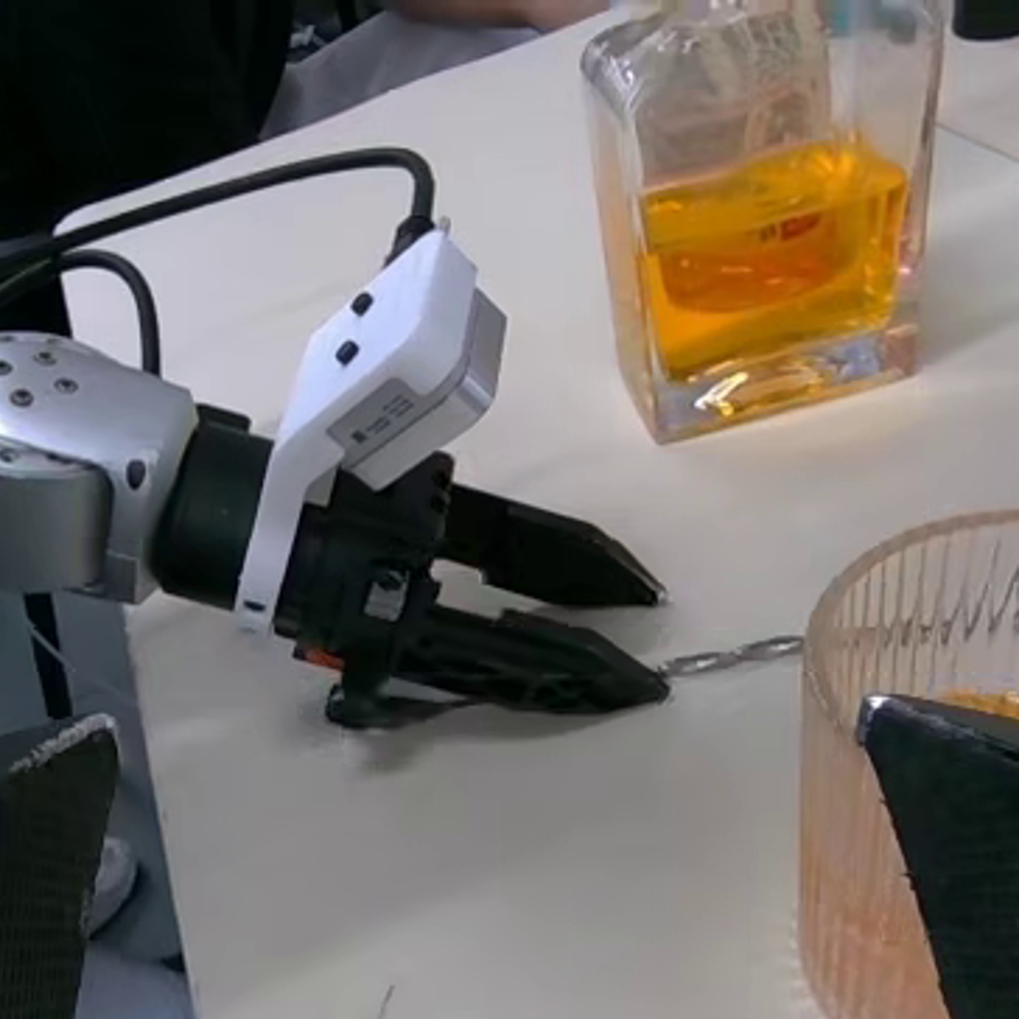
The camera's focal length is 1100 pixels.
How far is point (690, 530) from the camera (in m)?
0.34
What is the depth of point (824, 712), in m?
0.17
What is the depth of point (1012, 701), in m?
0.20
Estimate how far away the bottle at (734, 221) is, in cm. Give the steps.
True span: about 9.5 cm
Opposite edges: (600, 221), (922, 221)
Span in the image = 922 - 600 = 322 px
Depth = focal length * true span / span in the image = 1100 * 9.5 / 322 = 32.5 cm
